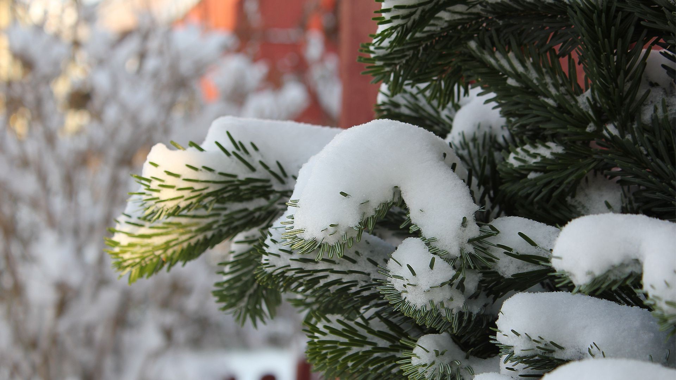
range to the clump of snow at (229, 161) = 0.529 m
